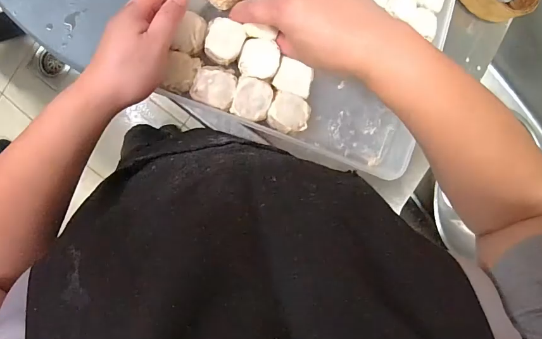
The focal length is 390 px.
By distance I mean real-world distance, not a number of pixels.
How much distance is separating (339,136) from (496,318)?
0.28 meters

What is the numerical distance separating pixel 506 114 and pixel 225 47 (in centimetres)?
25.8

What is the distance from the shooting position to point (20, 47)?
3.351 ft

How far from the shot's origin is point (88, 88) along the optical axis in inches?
11.29

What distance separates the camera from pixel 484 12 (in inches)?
16.54

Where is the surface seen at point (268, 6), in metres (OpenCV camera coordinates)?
(-0.002, -0.140, 0.316)

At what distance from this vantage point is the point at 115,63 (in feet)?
0.95

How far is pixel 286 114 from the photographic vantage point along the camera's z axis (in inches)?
15.10

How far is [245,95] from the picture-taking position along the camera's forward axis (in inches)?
14.68

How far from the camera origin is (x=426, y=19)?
16.24 inches

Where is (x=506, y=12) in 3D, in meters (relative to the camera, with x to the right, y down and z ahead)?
(0.300, -0.195, 0.399)

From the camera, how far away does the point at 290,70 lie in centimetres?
38.2

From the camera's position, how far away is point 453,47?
1.512 ft

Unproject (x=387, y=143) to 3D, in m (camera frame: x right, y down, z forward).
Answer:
(0.138, -0.031, 0.448)
